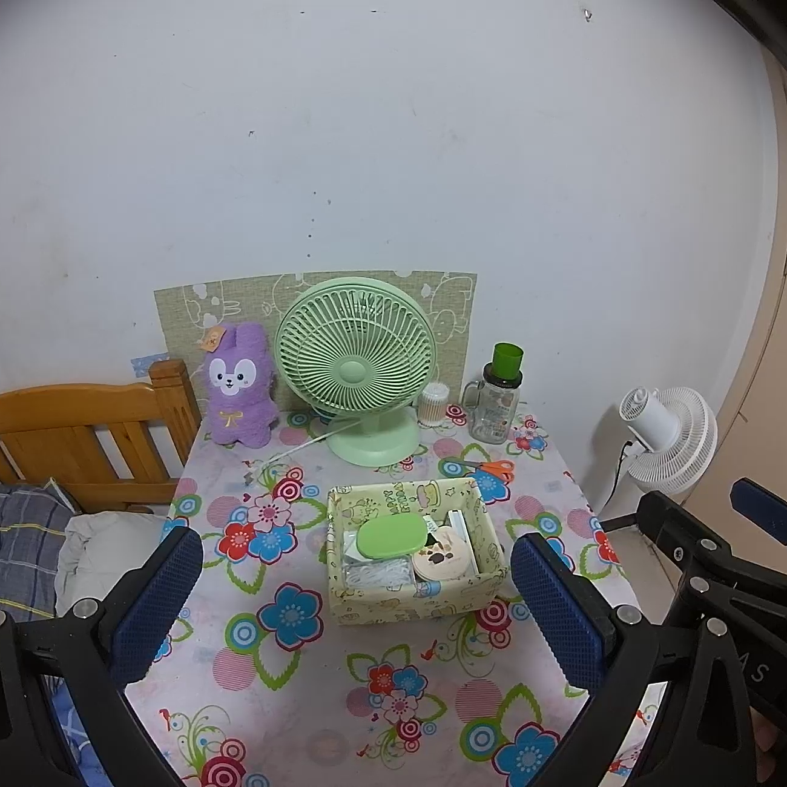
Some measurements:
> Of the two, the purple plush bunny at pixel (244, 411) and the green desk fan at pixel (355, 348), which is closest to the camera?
the green desk fan
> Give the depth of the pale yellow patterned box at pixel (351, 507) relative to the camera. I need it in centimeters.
approx. 49 centimeters
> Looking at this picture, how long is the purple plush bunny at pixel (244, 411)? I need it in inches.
approx. 9 inches
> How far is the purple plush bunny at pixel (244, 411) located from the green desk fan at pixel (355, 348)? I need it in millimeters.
approx. 279 millimeters
